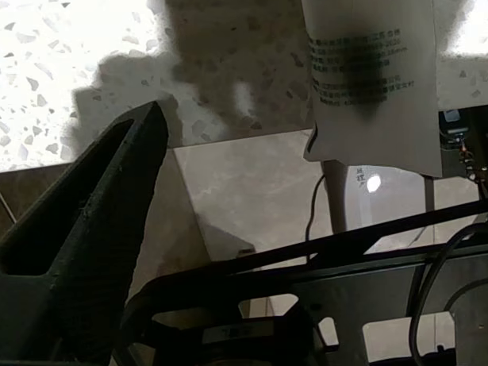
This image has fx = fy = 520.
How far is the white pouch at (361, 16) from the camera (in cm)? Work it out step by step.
Physical size: about 2.9 cm
Edges: (305, 19), (433, 13)
Size in the image = sqrt((433 - 305)^2 + (19 - 13)^2) = 128 px
Depth = focal length * physical size / size in the image = 520 * 2.9 / 128 = 11.8 cm
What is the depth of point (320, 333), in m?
0.308
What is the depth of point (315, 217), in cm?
137.8
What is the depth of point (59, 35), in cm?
12.8
